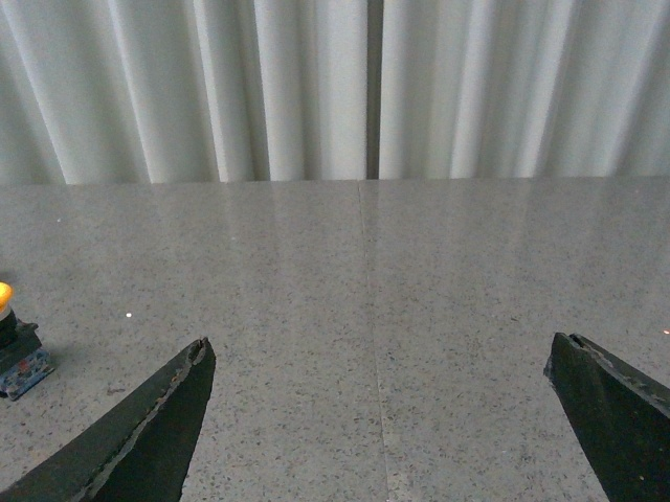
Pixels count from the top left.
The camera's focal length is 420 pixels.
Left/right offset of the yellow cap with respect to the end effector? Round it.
Left 9 inches.
